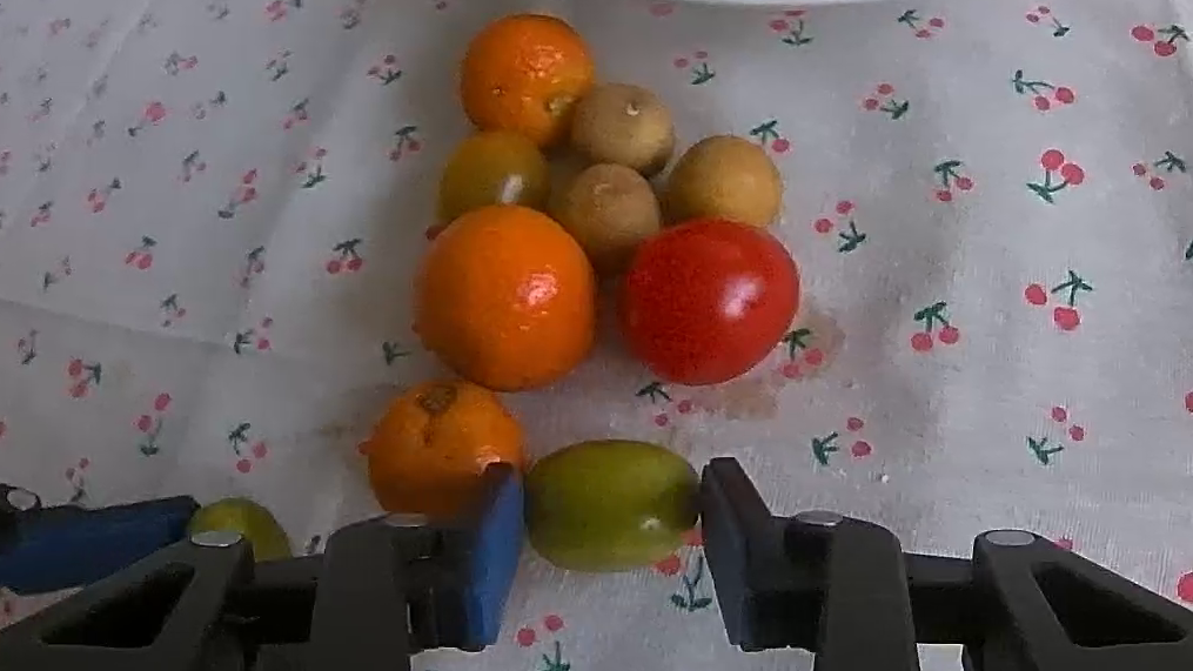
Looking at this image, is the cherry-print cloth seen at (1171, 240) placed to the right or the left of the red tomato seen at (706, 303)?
right

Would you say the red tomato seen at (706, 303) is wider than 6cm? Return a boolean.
false

